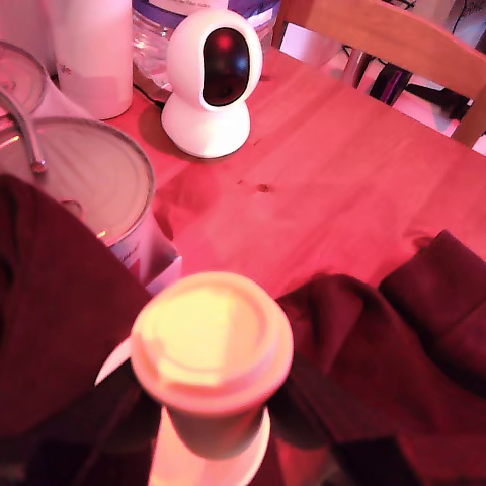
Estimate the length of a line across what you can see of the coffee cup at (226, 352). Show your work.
Physical span ~ 3.2 cm
Edge pixels: (159, 401), (283, 312)
Span in pixels = sqrt((283 - 159)**2 + (401 - 312)**2) = 153 px
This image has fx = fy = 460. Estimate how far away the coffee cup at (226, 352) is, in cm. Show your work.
Depth = focal length * physical span / span in pixels = 460 * 3.2 / 153 = 9.6 cm
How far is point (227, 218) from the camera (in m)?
0.39
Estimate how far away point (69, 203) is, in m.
0.23
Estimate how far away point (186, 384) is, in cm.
8.7
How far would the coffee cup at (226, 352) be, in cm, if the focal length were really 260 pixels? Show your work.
Depth = focal length * physical span / span in pixels = 260 * 3.2 / 153 = 5.4 cm
